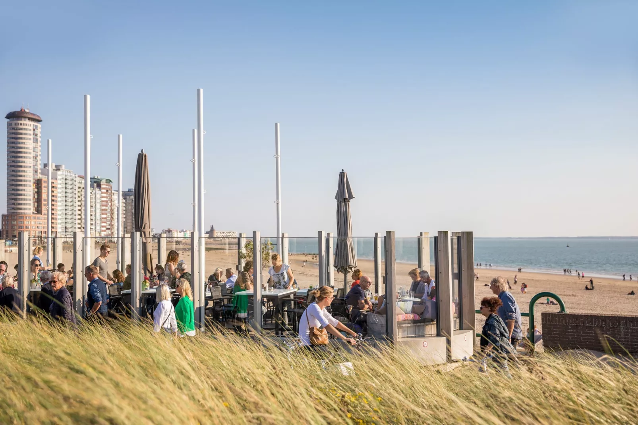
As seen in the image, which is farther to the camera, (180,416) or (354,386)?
(354,386)

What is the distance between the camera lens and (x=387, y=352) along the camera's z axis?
221 inches

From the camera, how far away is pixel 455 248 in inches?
325

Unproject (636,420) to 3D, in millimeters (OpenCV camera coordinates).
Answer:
(1979, 1293, 3127)

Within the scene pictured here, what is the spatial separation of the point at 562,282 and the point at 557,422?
47782 mm

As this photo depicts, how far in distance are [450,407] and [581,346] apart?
660 centimetres

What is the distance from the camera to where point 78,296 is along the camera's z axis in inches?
384

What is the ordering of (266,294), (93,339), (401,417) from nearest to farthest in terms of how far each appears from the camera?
(401,417)
(93,339)
(266,294)

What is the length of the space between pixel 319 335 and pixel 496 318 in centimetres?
201

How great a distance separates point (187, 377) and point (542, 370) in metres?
2.62

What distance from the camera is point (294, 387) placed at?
11.0 ft

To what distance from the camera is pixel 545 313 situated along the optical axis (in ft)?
29.7

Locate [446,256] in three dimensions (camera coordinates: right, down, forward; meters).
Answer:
(2.04, 0.71, 8.03)

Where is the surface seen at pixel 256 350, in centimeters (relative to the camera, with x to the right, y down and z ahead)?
(-57, 125, 455)

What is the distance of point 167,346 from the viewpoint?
4074mm

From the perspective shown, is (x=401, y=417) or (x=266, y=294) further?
(x=266, y=294)

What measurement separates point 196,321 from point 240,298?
0.90 m

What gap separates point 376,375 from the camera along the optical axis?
13.3 feet

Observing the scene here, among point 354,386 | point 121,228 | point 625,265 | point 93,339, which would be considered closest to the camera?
point 354,386

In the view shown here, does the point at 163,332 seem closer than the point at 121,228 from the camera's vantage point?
Yes

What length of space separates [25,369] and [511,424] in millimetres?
3182

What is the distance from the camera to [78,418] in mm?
2613

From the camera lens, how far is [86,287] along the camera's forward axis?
32.6 feet
